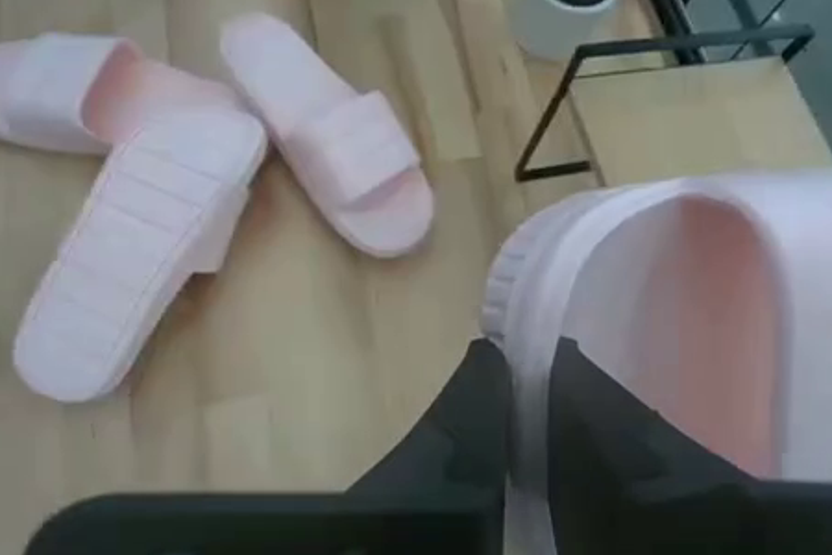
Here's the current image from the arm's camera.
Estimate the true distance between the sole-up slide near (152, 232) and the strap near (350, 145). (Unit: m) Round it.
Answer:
About 0.16 metres.
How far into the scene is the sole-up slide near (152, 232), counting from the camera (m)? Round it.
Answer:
I'd estimate 0.43 metres.
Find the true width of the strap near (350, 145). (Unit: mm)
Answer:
About 90 millimetres.
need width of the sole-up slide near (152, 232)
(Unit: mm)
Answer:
My estimate is 88 millimetres.
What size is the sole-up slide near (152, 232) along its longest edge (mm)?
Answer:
close to 242 millimetres
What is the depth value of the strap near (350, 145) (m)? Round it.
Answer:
0.48 metres or so.
